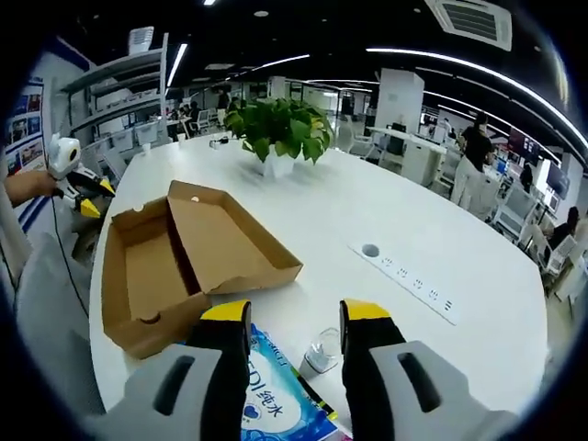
Question: What's the range from the camera to point (355, 80)? Reply in plain English.
Answer: The scene depth at point (355, 80) is 467.4 cm.

Question: how far away is point (243, 322) from the camera in this shot
Reply in plain English.
Answer: The depth of point (243, 322) is 7.8 cm.

Question: Is the camera more than 20 cm away from point (214, 233)?
Answer: Yes.

Question: How far would I have to move to get from point (251, 101) to point (138, 200) in a straight line? Reply in plain English.
Answer: The Euclidean distance from point (251, 101) to point (138, 200) measures 52.0 cm.

